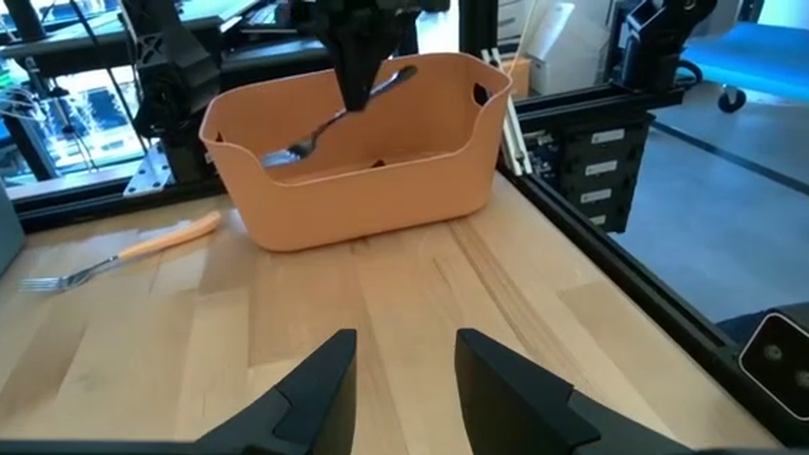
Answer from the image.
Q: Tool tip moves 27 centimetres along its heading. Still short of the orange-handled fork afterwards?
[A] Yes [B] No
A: [A] Yes
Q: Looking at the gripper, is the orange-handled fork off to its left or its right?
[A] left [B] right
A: [A] left
